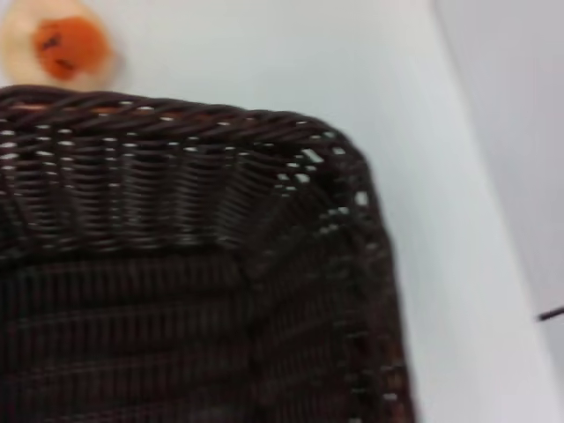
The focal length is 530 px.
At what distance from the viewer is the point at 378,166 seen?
0.41 metres

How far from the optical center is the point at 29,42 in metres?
0.34

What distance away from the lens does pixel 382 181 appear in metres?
0.41

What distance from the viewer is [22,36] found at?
0.34 meters

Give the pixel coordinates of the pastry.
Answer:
(57, 45)
